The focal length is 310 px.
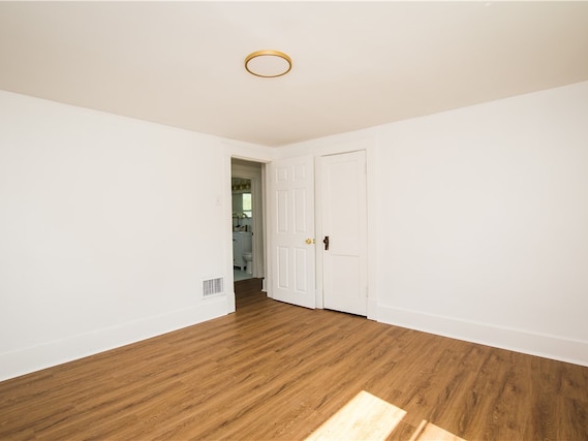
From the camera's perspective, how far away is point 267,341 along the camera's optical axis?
10.9 feet

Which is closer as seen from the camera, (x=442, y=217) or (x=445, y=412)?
(x=445, y=412)

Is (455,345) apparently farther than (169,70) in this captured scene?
Yes

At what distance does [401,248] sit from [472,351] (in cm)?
126

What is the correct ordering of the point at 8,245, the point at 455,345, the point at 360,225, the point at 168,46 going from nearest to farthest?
the point at 168,46
the point at 8,245
the point at 455,345
the point at 360,225

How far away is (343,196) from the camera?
4270 mm

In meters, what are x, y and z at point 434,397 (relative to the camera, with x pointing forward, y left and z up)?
(2.30, -1.03, -1.30)

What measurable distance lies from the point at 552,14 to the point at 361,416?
2.71 meters

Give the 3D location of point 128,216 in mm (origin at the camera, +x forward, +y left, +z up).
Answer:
(3337, 1835, 46)

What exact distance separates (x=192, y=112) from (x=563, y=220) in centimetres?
371

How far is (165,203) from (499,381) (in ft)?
12.2

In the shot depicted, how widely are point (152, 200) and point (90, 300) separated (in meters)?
1.22

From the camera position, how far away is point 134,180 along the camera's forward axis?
3.38m

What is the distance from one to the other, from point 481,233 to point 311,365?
2180mm

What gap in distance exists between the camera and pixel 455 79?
261 cm

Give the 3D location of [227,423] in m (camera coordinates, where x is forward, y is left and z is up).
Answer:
(1.99, 0.43, -1.33)

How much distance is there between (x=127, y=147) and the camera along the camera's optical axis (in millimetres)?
3323

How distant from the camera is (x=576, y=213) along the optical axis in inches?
111

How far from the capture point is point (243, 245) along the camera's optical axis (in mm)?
7642

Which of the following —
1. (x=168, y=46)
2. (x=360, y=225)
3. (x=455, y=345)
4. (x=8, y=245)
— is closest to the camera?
(x=168, y=46)

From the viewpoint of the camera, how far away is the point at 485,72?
8.26ft

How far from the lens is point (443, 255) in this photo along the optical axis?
11.4 ft

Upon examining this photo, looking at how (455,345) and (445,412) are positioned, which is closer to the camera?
(445,412)
